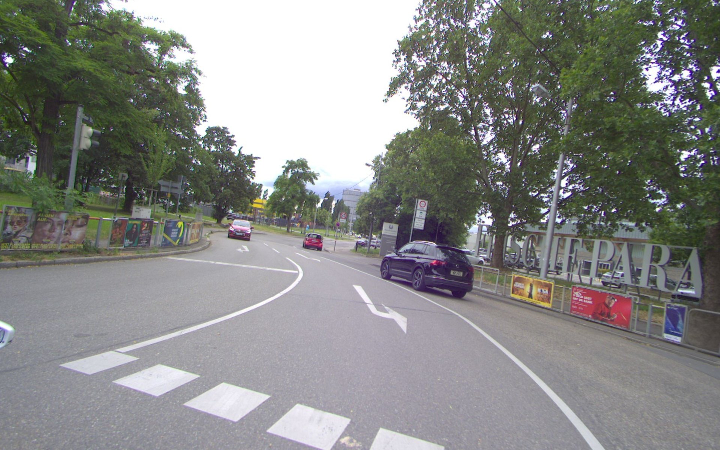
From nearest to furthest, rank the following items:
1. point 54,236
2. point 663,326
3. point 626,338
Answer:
point 54,236 < point 626,338 < point 663,326

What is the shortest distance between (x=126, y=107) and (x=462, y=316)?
13.4 metres

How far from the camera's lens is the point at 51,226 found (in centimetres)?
839

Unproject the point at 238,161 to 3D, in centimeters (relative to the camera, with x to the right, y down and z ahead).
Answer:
(-1514, -870, 4561)

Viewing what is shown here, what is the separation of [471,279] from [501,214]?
38.5ft

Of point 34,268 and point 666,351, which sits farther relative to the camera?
point 666,351

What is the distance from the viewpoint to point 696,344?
8.93 m

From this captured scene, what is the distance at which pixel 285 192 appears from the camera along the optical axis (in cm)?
6651

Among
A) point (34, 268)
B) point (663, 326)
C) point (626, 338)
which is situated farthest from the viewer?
point (663, 326)

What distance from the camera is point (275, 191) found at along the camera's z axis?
64.8 meters

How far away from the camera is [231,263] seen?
41.5ft

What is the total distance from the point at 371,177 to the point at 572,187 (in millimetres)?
20472

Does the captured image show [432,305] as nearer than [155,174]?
Yes

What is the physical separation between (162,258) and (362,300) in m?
6.99

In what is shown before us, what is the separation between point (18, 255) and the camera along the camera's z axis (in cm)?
753

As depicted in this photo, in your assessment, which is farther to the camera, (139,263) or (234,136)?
(234,136)

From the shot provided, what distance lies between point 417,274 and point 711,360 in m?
7.39

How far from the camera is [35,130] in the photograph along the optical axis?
13.0 meters

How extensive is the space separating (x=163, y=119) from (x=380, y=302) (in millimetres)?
33315

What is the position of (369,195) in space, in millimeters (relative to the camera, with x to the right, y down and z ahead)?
(760, -3653, 35066)

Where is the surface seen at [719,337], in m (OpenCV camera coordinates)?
(8.26, 2.27, 8.53)

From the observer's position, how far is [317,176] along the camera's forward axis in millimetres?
66330

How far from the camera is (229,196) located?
44298 millimetres
